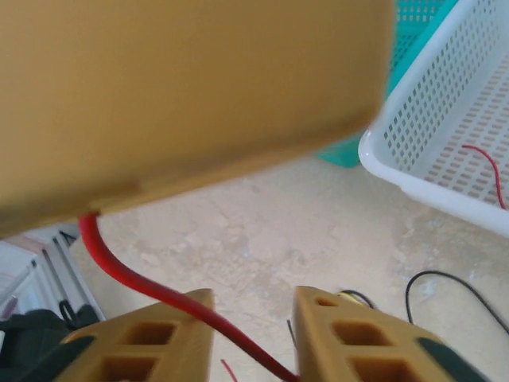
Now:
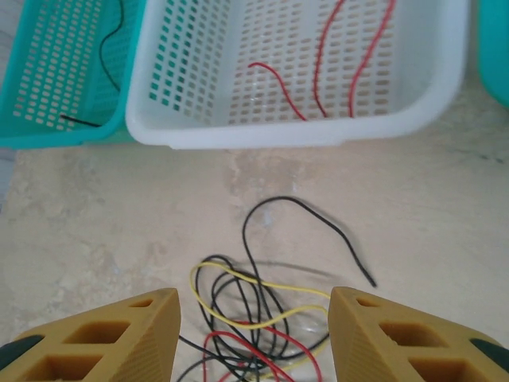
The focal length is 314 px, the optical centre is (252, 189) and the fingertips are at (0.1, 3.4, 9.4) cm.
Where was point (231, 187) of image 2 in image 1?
[398, 241]
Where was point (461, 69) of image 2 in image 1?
out of view
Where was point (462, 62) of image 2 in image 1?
out of view
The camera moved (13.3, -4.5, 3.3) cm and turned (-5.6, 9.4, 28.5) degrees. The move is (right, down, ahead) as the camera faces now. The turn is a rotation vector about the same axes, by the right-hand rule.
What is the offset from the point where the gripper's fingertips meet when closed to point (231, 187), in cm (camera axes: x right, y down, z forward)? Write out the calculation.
Same point in image 1: (398, 241)
Lens distortion: small
Without the rotation = (398, 241) rotated by (5.6, -9.4, -28.5) degrees = (340, 150)
Disparity in x = 340 - 231 = 109 px
Pixels from centre = 340 - 252 = 88 px
Depth = (focal length * move right - pixels from centre * move ahead) / disparity = (314 * 13.3 - 88 * 3.3) / 109 = (4176.2 - 290.4) / 109 = 3885.8 / 109 = 35.6 cm
Right of the camera = (x - centre x) * depth / focal length = (231 - 252) * 35.6 / 314 = -2.4 cm
Down from the camera = (y - centre y) * depth / focal length = (187 - 189) * 35.6 / 314 = -0.2 cm
From the fingertips = (right, down, depth) - fingertips = (-2.4, -0.2, 35.6) - (0.1, 3.4, 9.4) = (-2.5, -3.6, 26.2) cm
Is that point where the fingertips would close? no
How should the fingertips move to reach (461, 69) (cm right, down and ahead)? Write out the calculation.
Same point in image 1: out of view, so can't triangulate
Depth ~ 16.8 cm
Right of the camera = (x - centre x) * depth / focal length = (461 - 252) * 16.8 / 314 = 11.2 cm
Down from the camera = (y - centre y) * depth / focal length = (69 - 189) * 16.8 / 314 = -6.4 cm
From the fingertips = (right, down, depth) - fingertips = (11.2, -6.4, 16.8) - (0.1, 3.4, 9.4) = (11.1, -9.8, 7.4) cm
Is that point where the fingertips would close? no
